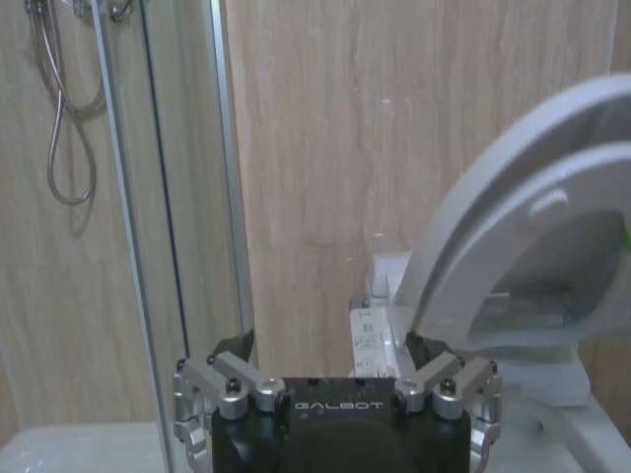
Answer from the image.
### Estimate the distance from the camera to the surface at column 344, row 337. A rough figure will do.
1027 millimeters

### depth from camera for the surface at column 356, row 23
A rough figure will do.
891 millimeters

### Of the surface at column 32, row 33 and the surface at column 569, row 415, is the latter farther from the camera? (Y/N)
N

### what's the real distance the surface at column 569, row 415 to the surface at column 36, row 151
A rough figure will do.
1479 millimeters

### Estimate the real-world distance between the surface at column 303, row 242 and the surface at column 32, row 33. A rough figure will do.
897 millimeters

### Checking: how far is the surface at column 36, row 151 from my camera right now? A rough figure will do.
977 millimeters

